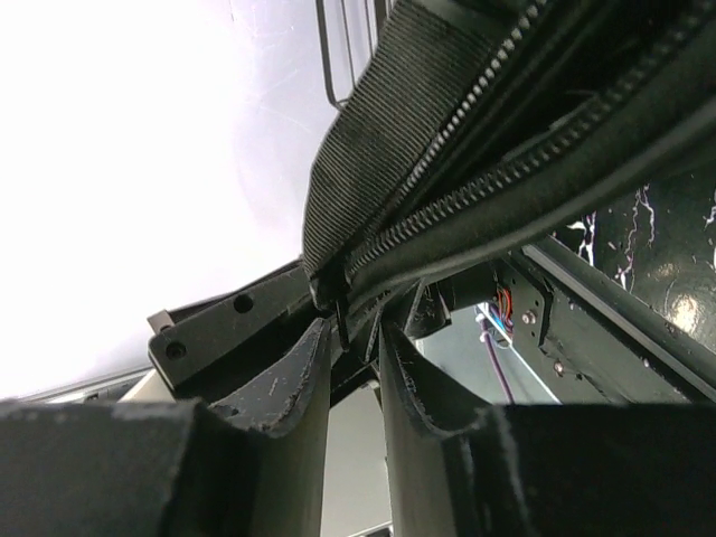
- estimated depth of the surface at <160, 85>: 0.582 metres
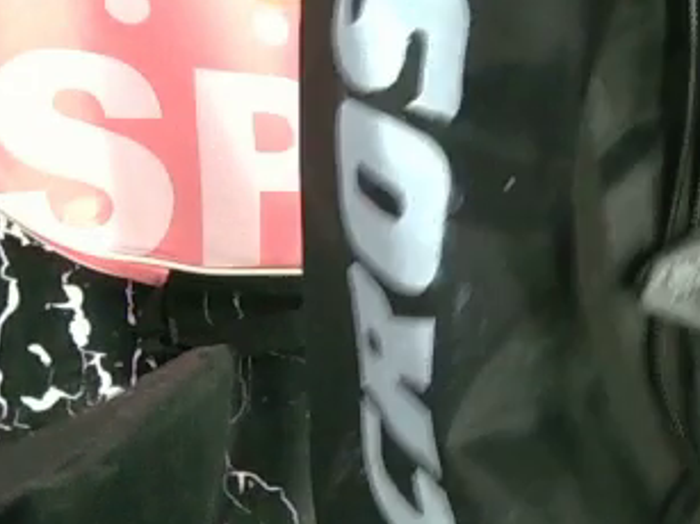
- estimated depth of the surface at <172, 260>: 0.425 metres
